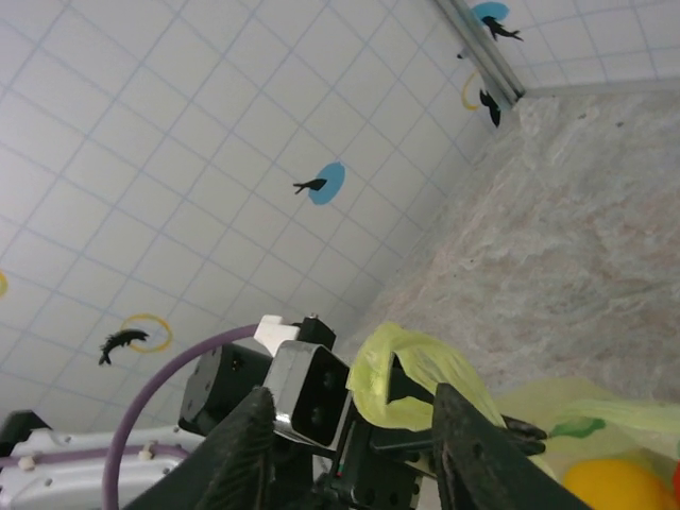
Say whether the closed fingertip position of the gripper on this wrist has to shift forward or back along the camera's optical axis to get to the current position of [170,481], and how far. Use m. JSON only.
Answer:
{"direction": "back", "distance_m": 0.037}

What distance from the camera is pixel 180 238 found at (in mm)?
660

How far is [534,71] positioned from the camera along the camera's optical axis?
755mm

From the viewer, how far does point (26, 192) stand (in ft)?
1.838

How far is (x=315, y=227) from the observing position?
0.750m

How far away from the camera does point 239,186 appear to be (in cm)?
67.5

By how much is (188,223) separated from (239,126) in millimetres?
172

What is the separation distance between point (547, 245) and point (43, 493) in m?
0.605

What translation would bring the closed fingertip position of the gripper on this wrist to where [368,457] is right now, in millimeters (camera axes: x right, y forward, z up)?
(10, 120, -70)

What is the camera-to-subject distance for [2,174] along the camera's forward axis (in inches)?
21.44

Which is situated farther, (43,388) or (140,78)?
(43,388)

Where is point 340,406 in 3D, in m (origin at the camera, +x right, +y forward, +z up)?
(-0.002, 0.213, -0.077)

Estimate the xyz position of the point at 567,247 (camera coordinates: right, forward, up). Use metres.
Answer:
(0.294, 0.543, 0.011)

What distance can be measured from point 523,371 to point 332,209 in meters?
0.414

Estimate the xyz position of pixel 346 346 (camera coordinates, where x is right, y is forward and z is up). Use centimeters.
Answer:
(0.5, 76.9, -16.8)

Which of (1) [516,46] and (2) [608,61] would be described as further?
(1) [516,46]

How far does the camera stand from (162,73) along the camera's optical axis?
23.05 inches

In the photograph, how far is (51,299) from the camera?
611 mm

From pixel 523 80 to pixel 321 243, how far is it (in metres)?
0.502

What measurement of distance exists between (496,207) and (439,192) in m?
0.181

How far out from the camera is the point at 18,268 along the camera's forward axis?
583mm

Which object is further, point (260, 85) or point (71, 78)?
point (260, 85)

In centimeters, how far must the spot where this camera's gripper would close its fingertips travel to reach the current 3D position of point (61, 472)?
36.4

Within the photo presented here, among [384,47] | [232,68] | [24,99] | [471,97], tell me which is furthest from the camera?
[471,97]

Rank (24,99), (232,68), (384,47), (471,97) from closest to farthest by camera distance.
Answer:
(24,99), (232,68), (384,47), (471,97)

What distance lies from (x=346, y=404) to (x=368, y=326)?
0.536 metres

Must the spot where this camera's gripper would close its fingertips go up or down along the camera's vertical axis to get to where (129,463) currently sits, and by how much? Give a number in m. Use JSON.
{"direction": "down", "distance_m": 0.136}
